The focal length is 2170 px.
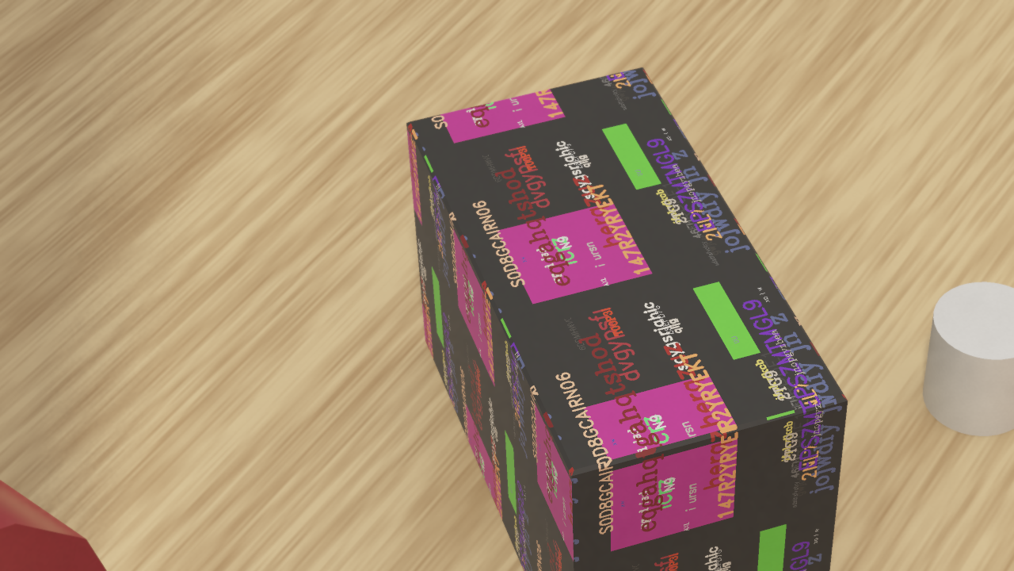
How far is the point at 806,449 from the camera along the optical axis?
1.533 ft

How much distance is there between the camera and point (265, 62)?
2.226ft

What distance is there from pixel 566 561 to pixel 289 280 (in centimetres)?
16.3

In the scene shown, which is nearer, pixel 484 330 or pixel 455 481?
pixel 484 330

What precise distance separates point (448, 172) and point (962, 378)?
0.140 m

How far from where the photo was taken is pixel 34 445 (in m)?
0.564

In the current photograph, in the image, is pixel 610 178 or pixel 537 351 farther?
pixel 610 178

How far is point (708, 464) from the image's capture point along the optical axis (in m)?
0.460

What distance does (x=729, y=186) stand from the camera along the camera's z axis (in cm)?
62.8

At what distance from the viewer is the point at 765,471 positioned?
468 mm

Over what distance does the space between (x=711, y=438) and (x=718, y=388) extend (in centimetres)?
1.4

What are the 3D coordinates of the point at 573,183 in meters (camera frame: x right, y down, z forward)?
(0.016, -0.024, 0.513)

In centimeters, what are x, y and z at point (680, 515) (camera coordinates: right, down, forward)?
(3.8, 5.0, 46.8)

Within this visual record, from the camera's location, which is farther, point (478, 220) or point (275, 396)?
point (275, 396)

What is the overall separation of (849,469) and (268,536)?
0.147 meters

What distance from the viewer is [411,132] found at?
53.0cm

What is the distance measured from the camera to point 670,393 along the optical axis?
46.3 centimetres

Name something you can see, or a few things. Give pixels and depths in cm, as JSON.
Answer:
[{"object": "box", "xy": [619, 340], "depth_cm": 47.5}]
